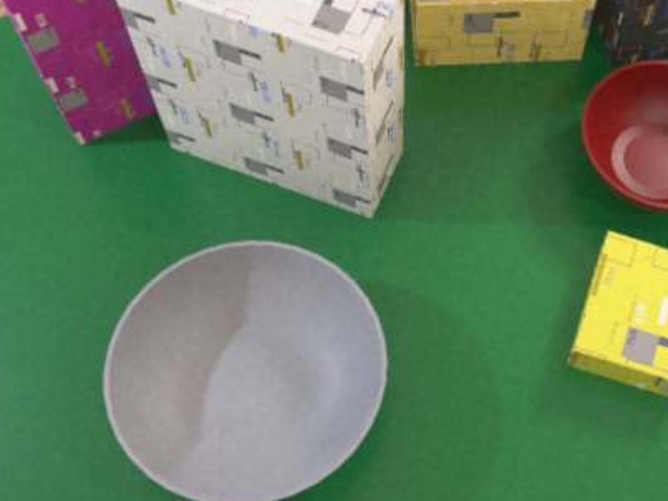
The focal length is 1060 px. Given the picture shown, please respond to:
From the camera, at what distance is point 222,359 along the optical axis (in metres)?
0.72

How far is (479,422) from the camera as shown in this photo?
69.3 centimetres

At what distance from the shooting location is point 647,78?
764 mm

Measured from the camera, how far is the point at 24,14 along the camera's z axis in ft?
2.19

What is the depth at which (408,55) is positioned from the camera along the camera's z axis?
0.82 m

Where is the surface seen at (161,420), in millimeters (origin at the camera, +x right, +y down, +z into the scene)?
(-107, 107, 693)

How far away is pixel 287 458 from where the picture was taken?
682mm

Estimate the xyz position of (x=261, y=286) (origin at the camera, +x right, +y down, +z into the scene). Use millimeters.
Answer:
(-48, 24, 724)

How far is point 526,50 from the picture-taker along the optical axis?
0.80 meters

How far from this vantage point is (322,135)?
2.243 ft

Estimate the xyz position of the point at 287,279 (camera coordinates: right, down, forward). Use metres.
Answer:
(-0.030, 0.019, 0.719)

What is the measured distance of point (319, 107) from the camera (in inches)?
25.75
